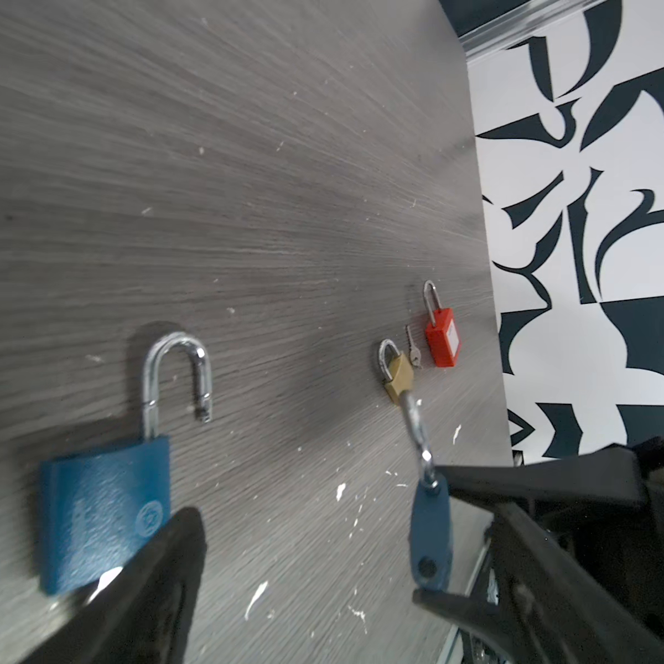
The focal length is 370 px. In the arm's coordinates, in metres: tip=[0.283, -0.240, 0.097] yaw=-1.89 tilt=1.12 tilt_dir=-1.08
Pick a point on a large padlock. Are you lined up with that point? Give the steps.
Large padlock: at (107, 487)
Where the gripper would land, going straight down: (154, 494)
Error right in the picture ≈ -0.023 m
Error up in the picture ≈ 0.007 m
Picture right, in the arm's axes = (cos(yaw), sin(yaw)) = (cos(-1.89), sin(-1.89)) = (-0.314, -0.949)
Picture up, in the arm's axes = (-sin(yaw), cos(yaw)) = (0.949, -0.314)
Move = error right × picture right + error up × picture up = -0.023 × (-0.314, -0.949) + 0.007 × (0.949, -0.314) = (0.014, 0.020) m
Target = tip + move = (0.283, -0.240) + (0.014, 0.020) = (0.297, -0.220) m
Distance to move = √(0.014² + 0.020²) = 0.024 m
Lined up (within 0.02 m)? 0.024 ≥ 0.02, so no
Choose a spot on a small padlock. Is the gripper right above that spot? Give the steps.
Small padlock: at (399, 369)
Where the gripper would land, going straight down: (154, 494)
Error right in the picture ≈ 0.191 m
Error up in the picture ≈ 0.061 m
Picture right, in the arm's axes = (cos(yaw), sin(yaw)) = (cos(-1.89), sin(-1.89)) = (-0.314, -0.949)
Picture up, in the arm's axes = (-sin(yaw), cos(yaw)) = (0.949, -0.314)
Move = error right × picture right + error up × picture up = 0.191 × (-0.314, -0.949) + 0.061 × (0.949, -0.314) = (-0.002, -0.200) m
Target = tip + move = (0.283, -0.240) + (-0.002, -0.200) = (0.281, -0.440) m
Distance to move = √((-0.002)² + (-0.200)²) = 0.200 m
Lined up (within 0.02 m)? 0.200 ≥ 0.02, so no
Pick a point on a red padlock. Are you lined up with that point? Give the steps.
Red padlock: at (443, 340)
Where the gripper would land, going straight down: (154, 494)
Error right in the picture ≈ 0.278 m
Error up in the picture ≈ 0.097 m
Picture right, in the arm's axes = (cos(yaw), sin(yaw)) = (cos(-1.89), sin(-1.89)) = (-0.314, -0.949)
Picture up, in the arm's axes = (-sin(yaw), cos(yaw)) = (0.949, -0.314)
Move = error right × picture right + error up × picture up = 0.278 × (-0.314, -0.949) + 0.097 × (0.949, -0.314) = (0.005, -0.294) m
Target = tip + move = (0.283, -0.240) + (0.005, -0.294) = (0.288, -0.534) m
Distance to move = √(0.005² + (-0.294)²) = 0.294 m
Lined up (within 0.02 m)? 0.294 ≥ 0.02, so no
